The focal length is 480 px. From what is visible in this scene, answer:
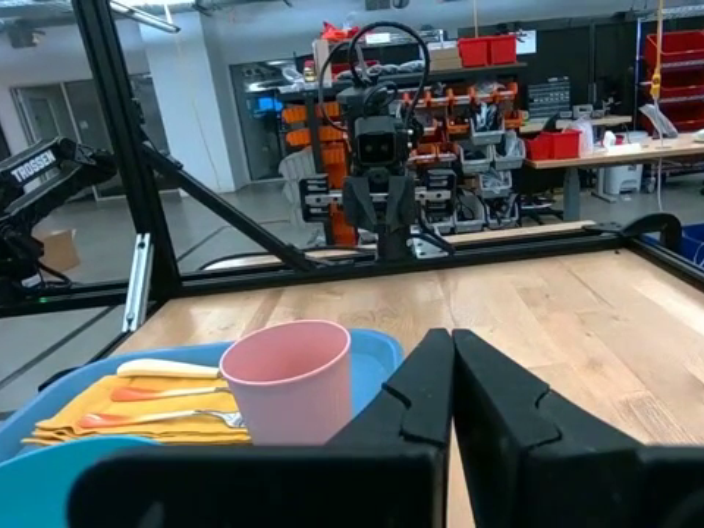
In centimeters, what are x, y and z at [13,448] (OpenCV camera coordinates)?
(-27.0, 14.8, 40.7)

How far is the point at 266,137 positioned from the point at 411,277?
4411 millimetres

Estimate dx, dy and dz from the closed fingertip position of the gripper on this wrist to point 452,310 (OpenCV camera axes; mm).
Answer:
(99, 36, 450)

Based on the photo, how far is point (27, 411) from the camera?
43.5 cm

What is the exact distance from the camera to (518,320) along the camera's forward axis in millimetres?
507

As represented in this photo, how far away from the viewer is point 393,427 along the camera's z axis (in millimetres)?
61

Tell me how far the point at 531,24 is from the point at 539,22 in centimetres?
5.3

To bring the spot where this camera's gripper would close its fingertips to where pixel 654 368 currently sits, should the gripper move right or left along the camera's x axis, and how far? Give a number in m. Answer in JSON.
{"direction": "right", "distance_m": 0.240}

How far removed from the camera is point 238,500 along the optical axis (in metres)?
0.04

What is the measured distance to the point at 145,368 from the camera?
478 mm

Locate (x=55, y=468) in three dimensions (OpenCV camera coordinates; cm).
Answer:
(-16.2, 11.3, 27.6)

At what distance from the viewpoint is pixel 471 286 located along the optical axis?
61.5 centimetres

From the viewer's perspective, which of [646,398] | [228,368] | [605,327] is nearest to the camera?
[228,368]

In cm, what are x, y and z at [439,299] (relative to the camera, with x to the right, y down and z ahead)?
(11.1, 4.5, 59.0)

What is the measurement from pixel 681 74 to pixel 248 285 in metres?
3.95

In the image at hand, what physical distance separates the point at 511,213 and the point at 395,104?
168.3 centimetres

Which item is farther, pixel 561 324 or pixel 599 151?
pixel 599 151

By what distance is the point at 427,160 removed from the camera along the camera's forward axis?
203.9cm

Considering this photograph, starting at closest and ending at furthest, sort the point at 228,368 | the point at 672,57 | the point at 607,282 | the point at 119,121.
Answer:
the point at 228,368 → the point at 607,282 → the point at 119,121 → the point at 672,57

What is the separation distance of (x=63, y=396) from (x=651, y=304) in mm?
604

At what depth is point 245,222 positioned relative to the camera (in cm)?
71.4

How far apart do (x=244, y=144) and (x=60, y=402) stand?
4621 mm

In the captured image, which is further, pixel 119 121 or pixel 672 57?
pixel 672 57

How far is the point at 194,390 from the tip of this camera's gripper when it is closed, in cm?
38.1

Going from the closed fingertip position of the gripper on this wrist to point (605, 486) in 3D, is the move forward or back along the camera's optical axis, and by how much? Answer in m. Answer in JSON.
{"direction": "back", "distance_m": 0.072}

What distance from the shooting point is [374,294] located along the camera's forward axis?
2.090ft
